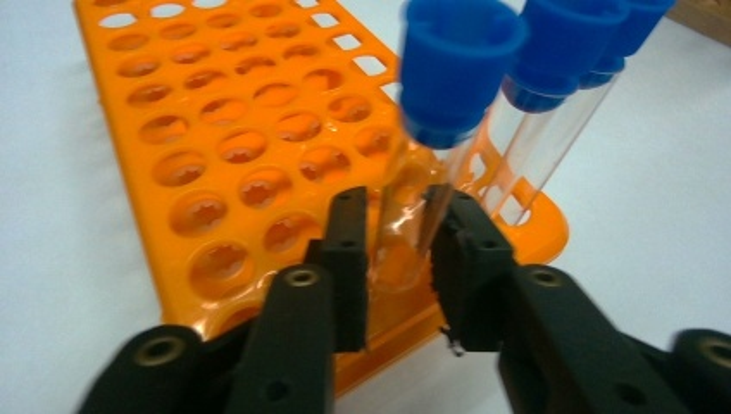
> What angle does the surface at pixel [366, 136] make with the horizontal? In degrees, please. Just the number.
7
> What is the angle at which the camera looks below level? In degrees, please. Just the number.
54
